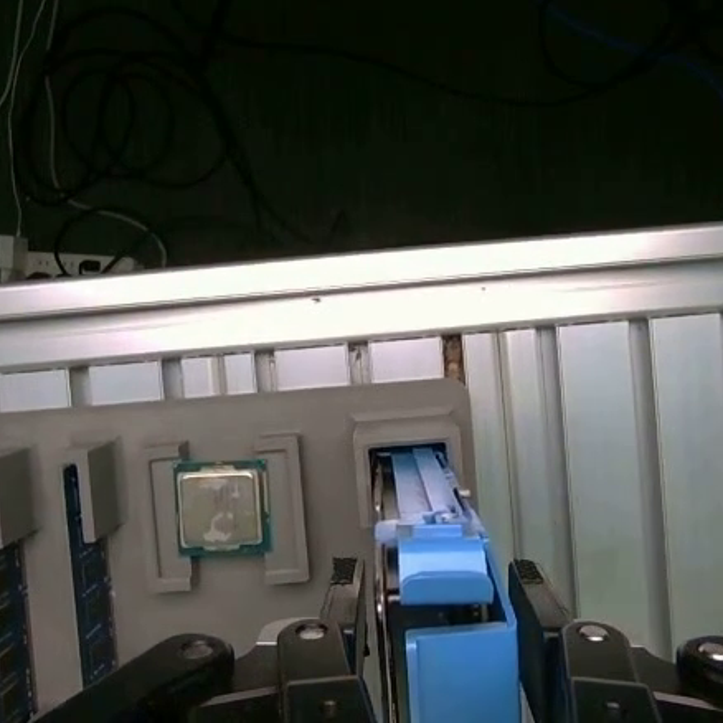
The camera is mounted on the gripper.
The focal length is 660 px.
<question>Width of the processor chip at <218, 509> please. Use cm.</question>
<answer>approximately 3.6 cm</answer>
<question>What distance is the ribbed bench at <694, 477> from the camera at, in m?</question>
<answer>approximately 0.280 m</answer>
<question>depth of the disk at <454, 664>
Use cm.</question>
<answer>approximately 11.9 cm</answer>
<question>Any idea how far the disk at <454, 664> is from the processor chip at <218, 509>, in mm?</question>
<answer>approximately 163 mm</answer>
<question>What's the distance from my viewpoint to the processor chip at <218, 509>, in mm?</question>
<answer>approximately 259 mm</answer>
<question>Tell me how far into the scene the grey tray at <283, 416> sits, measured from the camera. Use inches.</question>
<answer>approximately 10.7 in</answer>
